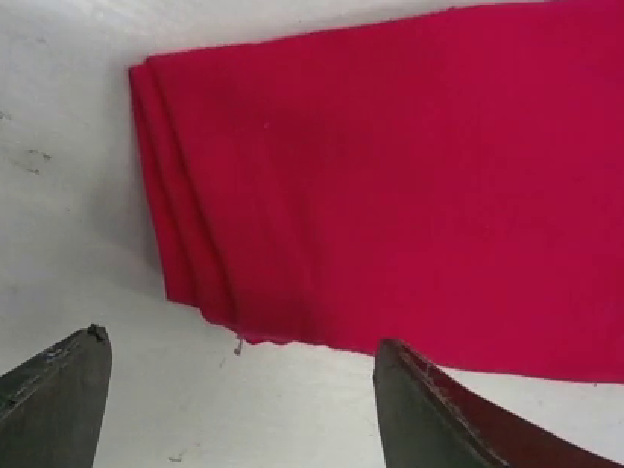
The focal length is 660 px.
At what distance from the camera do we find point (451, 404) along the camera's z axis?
101mm

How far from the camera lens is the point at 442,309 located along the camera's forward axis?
0.765 ft

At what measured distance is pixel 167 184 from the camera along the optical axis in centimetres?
17.3

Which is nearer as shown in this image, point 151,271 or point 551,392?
point 151,271

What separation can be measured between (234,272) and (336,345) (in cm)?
4.9

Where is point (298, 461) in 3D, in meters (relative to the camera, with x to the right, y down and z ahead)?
(-0.005, 0.081, 0.231)

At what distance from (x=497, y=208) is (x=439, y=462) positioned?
150mm

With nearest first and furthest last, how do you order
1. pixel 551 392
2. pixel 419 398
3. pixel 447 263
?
pixel 419 398, pixel 447 263, pixel 551 392

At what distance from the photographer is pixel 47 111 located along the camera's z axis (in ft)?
0.510

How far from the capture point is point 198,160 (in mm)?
174

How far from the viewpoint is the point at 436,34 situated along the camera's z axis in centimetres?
20.1

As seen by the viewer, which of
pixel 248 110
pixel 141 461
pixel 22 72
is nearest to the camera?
pixel 22 72

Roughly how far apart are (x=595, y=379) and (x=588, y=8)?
0.153m

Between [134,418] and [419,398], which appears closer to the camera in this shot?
[419,398]

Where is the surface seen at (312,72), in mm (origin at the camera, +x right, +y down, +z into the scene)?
(0, -44, 185)

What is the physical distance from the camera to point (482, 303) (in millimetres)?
241

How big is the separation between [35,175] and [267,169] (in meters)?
0.063

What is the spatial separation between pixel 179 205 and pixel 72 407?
7.0 centimetres

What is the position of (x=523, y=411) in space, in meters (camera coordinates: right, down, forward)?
(0.089, 0.075, 0.282)

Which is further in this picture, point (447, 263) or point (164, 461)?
point (447, 263)

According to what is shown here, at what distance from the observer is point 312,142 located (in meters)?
0.192

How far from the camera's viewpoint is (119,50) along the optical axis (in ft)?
0.523

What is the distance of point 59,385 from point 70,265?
64 millimetres
